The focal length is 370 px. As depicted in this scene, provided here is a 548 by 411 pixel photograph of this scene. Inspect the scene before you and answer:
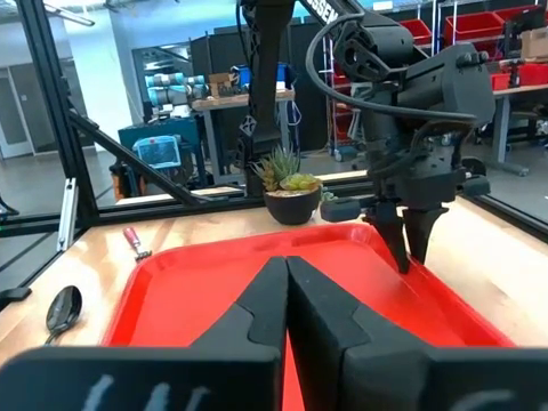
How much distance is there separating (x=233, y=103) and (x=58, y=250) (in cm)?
216.8

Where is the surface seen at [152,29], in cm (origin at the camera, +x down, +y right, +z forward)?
(-219.0, -151.3, 447.6)

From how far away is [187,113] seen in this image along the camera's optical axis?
2.76 m

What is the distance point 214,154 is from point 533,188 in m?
2.59

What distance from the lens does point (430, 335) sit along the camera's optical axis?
34.6 centimetres

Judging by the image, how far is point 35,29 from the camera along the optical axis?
2.023 ft

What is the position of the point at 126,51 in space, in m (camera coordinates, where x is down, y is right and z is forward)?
(-1.933, -1.864, 4.513)

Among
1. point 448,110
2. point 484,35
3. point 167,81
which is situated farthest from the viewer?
point 484,35

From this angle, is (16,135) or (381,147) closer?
(381,147)

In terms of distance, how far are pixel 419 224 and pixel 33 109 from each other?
525.7 centimetres

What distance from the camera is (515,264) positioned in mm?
452

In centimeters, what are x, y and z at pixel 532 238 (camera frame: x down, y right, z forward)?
(4.3, 34.0, 51.0)

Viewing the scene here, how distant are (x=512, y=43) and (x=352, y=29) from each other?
437.1 cm

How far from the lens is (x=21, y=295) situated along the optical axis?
0.48m

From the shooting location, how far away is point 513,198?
9.758ft

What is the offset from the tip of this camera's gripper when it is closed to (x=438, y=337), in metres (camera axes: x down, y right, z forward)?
(0.100, 0.145, 0.232)

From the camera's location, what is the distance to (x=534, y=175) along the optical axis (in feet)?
11.29

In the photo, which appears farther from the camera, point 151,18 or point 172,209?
point 151,18

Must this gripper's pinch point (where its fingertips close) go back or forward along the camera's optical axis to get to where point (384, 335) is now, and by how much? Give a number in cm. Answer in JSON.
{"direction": "back", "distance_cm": 4.7}

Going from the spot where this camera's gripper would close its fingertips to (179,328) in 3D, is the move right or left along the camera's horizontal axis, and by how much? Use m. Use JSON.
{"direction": "left", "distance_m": 0.104}

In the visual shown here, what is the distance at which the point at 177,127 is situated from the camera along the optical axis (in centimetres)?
267.0

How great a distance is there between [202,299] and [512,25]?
455.1 centimetres

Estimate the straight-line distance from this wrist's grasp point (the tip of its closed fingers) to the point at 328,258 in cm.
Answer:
40.6

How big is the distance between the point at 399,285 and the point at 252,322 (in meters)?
0.40

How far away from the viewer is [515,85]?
11.236 ft

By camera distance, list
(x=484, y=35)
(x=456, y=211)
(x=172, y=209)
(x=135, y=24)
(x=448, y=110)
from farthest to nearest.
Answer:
(x=135, y=24) > (x=484, y=35) > (x=172, y=209) > (x=456, y=211) > (x=448, y=110)
